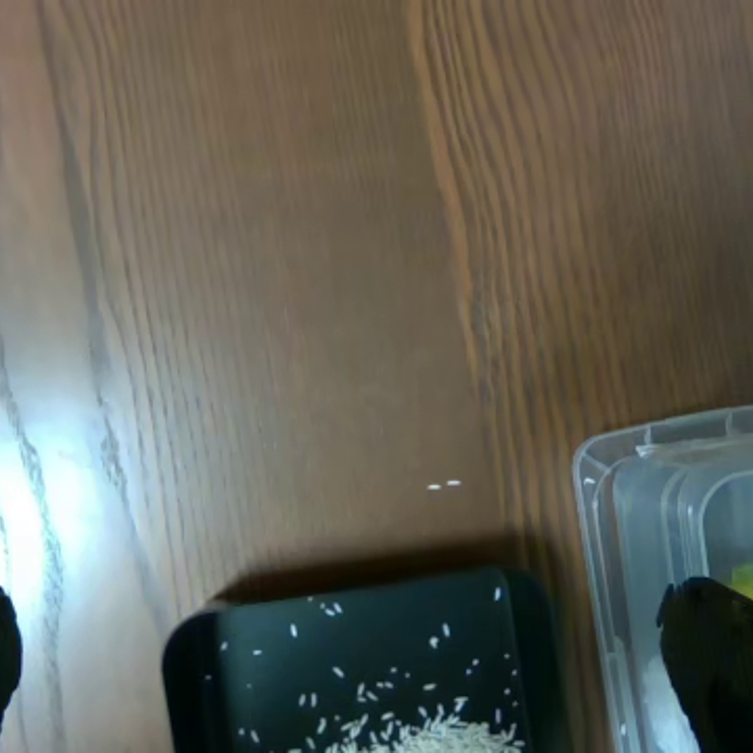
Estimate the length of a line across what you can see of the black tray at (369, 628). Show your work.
Actual span: about 20.8 cm
Opposite edges: (164, 660), (555, 660)
Apparent span = 555 - 164 = 391 px
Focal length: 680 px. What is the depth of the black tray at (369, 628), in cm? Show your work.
Distance from the camera = focal length * actual span / apparent span = 680 * 20.8 / 391 = 36.2 cm
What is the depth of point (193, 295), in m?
0.361
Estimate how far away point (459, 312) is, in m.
0.367
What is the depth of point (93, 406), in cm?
35.8
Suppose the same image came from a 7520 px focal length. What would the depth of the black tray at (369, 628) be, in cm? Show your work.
Distance from the camera = focal length * actual span / apparent span = 7520 * 20.8 / 391 = 400.0 cm
